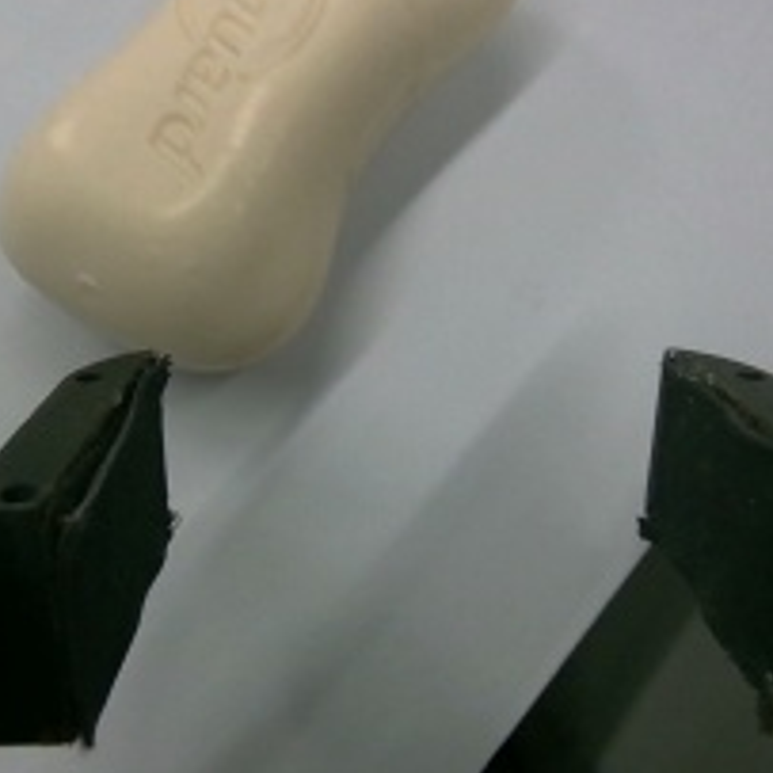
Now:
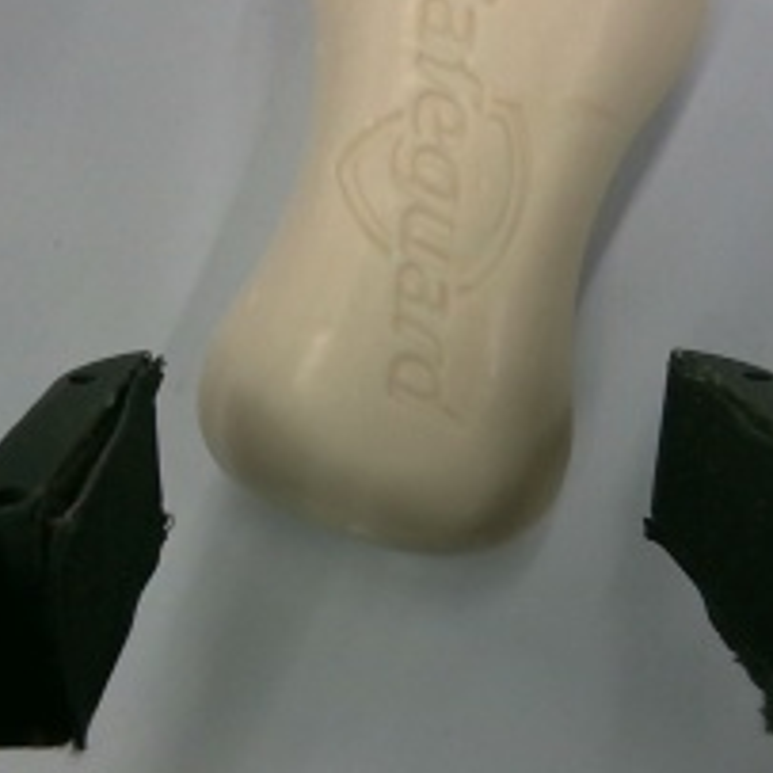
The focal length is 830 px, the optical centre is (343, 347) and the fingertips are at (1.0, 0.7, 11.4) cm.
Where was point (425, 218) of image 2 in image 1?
[231, 23]
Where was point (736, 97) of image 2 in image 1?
[556, 104]
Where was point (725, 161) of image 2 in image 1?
[537, 150]
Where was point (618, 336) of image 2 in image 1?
[424, 273]
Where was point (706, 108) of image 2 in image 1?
[528, 107]
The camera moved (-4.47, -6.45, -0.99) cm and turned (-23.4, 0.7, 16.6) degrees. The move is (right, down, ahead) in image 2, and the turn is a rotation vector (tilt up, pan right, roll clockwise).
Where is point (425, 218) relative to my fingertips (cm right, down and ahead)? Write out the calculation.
Match in image 1: (231, 23)
Lens distortion: small
Corrected for the turn = (231, 23) rotated by (23.4, -0.7, -16.6) degrees = (13, -401)
Parallax in y = -401 - 218 = -619 px
Pixels from centre = -401 - 347 = -748 px
Depth = (focal length * move down - pixels from centre * move ahead) / parallax = (830 * (-6.45) - (-748) * (-0.99)) / (-619) = (-5353.5 - 740.52) / (-619) = -6094.02 / (-619) = 9.8 cm
Right of the camera = (x - centre x) * depth / focal length = (425 - 343) * 9.8 / 830 = 1.0 cm
Down from the camera = (y - centre y) * depth / focal length = (218 - 347) * 9.8 / 830 = -1.5 cm
From the fingertips = (right, down, depth) - fingertips = (1.0, -1.5, 9.8) - (1.0, 0.7, 11.4) = (0.0, -2.2, -1.6) cm
Between the fingers? no
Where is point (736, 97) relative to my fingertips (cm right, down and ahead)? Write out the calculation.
Match in image 1: (556, 104)
Lens distortion: small
Corrected for the turn = (556, 104) rotated by (23.4, -0.7, -16.6) degrees = (443, -407)
Parallax in y = -407 - 97 = -504 px
Pixels from centre = -407 - 347 = -754 px
Depth = (focal length * move down - pixels from centre * move ahead) / parallax = (830 * (-6.45) - (-754) * (-0.99)) / (-504) = (-5353.5 - 746.46) / (-504) = -6099.96 / (-504) = 12.1 cm
Right of the camera = (x - centre x) * depth / focal length = (736 - 343) * 12.1 / 830 = 5.7 cm
Down from the camera = (y - centre y) * depth / focal length = (97 - 347) * 12.1 / 830 = -3.6 cm
From the fingertips = (right, down, depth) - fingertips = (5.7, -3.6, 12.1) - (1.0, 0.7, 11.4) = (4.7, -4.3, 0.7) cm
Between the fingers? no
